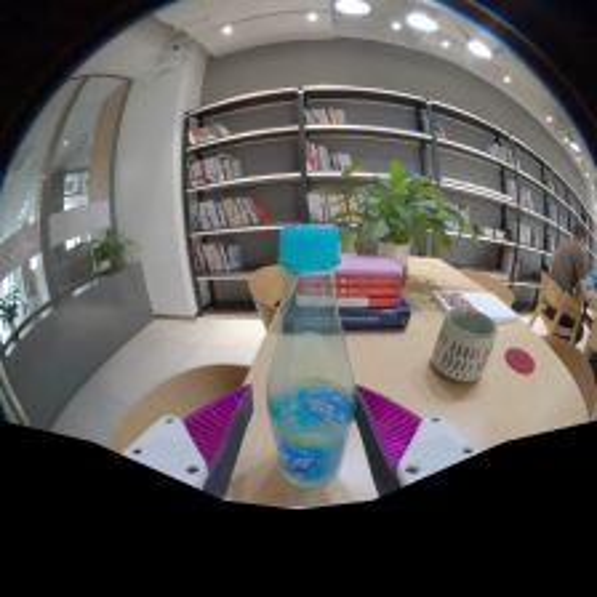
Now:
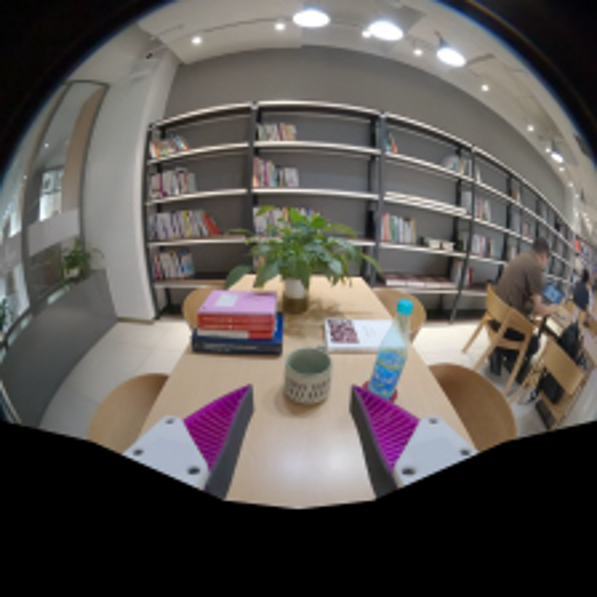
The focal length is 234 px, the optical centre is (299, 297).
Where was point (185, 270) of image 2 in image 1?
[232, 262]
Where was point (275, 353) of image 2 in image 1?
[399, 326]
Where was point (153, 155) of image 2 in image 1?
[192, 142]
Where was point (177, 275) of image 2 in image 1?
[223, 267]
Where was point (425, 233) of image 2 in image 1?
[477, 221]
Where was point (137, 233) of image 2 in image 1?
[177, 222]
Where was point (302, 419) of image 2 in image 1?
[469, 402]
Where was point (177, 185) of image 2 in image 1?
[221, 171]
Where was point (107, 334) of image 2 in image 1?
[142, 331]
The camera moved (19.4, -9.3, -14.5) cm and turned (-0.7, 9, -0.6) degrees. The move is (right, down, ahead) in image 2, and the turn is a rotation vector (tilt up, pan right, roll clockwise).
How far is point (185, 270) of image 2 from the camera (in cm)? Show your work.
Match in image 1: (232, 262)
Lens distortion: too large to triangulate
Estimated depth ≈ 211.9 cm
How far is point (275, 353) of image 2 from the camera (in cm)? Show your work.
Match in image 1: (399, 326)
Lens distortion: too large to triangulate
Estimated depth ≈ 61.9 cm
